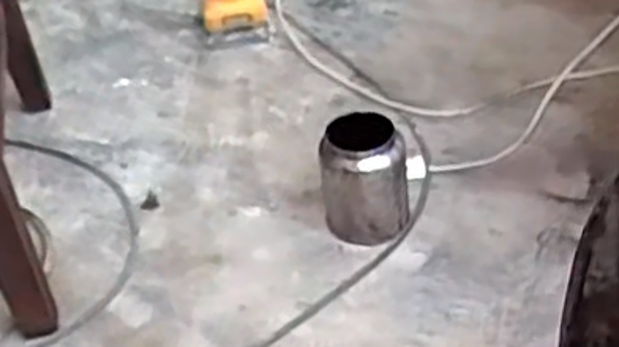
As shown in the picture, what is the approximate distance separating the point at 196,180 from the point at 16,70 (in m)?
0.35

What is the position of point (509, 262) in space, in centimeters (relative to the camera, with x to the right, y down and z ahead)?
(23.2, 10.4, 110.3)

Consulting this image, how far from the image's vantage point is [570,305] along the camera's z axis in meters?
0.65

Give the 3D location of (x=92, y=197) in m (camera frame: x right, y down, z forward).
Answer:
(-0.288, 0.033, 1.297)

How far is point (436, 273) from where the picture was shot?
43.83 inches

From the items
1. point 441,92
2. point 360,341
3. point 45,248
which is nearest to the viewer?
point 360,341

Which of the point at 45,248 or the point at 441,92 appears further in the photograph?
the point at 441,92

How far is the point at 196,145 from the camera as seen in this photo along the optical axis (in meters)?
1.35

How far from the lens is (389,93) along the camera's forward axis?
1372mm

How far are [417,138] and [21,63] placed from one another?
597mm

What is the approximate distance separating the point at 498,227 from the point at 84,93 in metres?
0.69

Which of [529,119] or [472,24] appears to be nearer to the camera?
[529,119]

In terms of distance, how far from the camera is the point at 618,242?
1.896 feet

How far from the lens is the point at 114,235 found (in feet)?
4.06

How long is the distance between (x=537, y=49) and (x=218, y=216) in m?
0.52

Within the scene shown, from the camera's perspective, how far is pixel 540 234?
1132 mm

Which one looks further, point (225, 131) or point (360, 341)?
point (225, 131)

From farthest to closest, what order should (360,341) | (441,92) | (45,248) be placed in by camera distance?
1. (441,92)
2. (45,248)
3. (360,341)

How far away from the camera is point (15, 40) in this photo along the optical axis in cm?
141.0

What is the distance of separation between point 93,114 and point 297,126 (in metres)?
0.32

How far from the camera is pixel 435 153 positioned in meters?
1.26

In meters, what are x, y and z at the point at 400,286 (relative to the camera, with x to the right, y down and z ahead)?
(0.106, 0.131, 1.111)

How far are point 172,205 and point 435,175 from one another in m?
0.34
